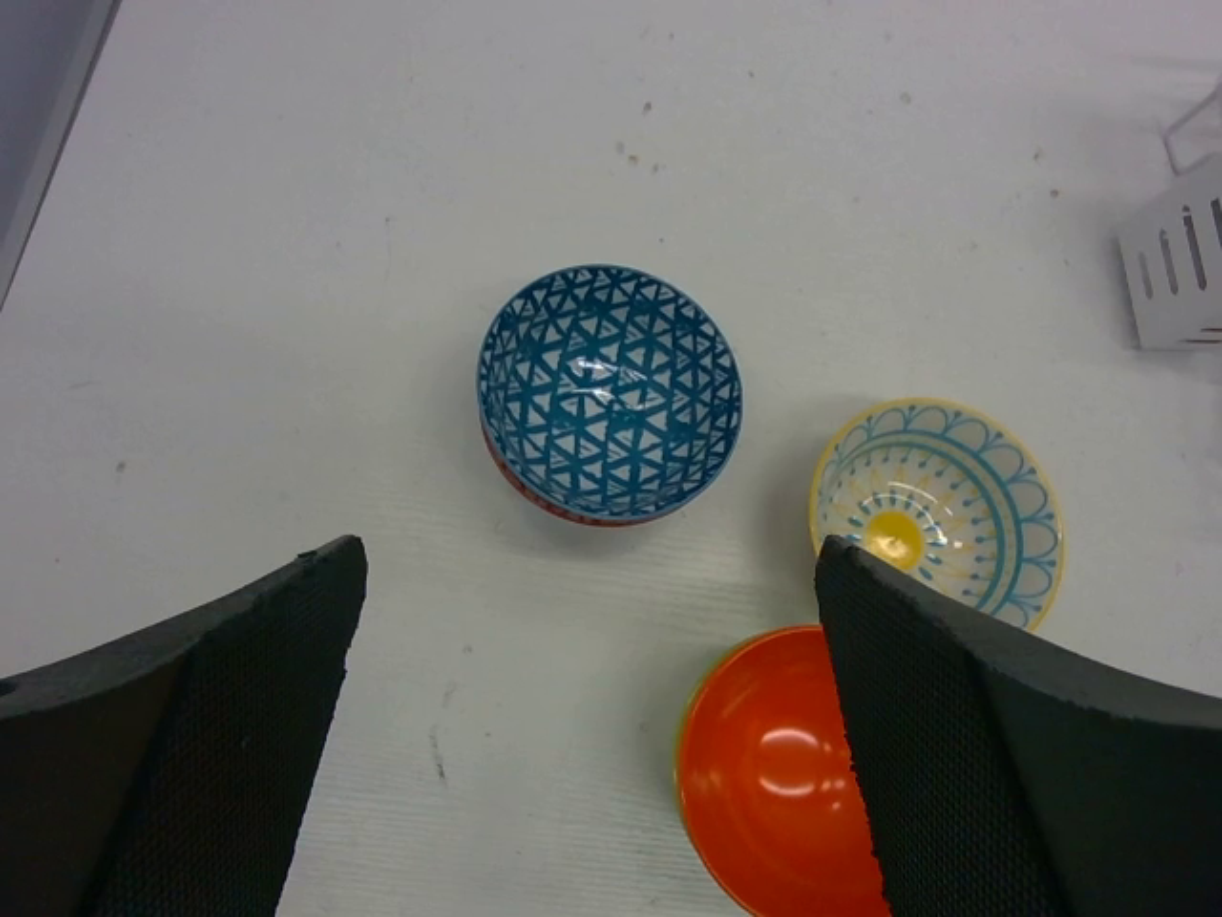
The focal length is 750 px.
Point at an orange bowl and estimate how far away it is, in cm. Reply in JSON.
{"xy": [770, 801], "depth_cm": 31.5}
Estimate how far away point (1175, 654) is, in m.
0.390
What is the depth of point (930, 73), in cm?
46.6
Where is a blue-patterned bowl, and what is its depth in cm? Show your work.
Pixel: (923, 482)
Opposite edges: (824, 452), (1062, 543)
Size in the image = √((1062 - 824)² + (543 - 452)²) = 255 px
True size ≈ 11.8 cm
Distance from the camera = focal length × true size / size in the image = 750 × 11.8 / 255 = 34.7 cm
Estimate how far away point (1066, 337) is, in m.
0.430
